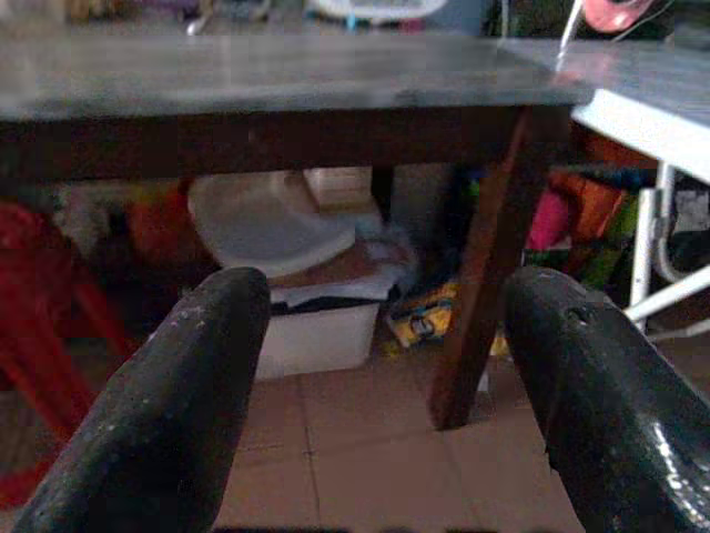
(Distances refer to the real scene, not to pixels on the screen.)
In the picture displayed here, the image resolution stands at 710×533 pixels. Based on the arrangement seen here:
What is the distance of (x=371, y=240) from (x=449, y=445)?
0.435 metres

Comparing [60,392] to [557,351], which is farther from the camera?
[60,392]

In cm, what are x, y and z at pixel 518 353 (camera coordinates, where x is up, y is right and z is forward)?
(-1.8, 3.3, 9.4)

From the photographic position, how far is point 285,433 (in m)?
0.860

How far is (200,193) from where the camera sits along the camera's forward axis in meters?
0.972

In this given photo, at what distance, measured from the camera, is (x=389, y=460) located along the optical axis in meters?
0.833

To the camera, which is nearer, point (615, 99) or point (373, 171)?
point (615, 99)

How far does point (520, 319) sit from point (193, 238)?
0.931 metres

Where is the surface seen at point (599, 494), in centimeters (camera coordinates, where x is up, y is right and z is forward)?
(-3.3, 3.5, 6.4)

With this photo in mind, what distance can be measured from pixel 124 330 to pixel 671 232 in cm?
96.3

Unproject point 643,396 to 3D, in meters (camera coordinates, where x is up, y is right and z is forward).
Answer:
(-0.018, 0.039, 0.061)

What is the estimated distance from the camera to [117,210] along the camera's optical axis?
943mm

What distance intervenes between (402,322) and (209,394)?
3.072ft

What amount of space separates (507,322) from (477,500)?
0.811 metres

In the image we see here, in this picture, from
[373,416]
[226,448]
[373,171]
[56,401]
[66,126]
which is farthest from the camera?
[373,171]

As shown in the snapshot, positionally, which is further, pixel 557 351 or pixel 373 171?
pixel 373 171

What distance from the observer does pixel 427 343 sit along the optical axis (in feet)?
3.407

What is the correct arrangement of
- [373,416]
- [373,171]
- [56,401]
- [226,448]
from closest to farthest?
[226,448], [56,401], [373,416], [373,171]

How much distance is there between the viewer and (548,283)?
9.0 centimetres

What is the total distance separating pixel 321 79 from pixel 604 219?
0.839m

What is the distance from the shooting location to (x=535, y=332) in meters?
0.086

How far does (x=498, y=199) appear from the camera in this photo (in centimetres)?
55.2

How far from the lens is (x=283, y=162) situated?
462 mm
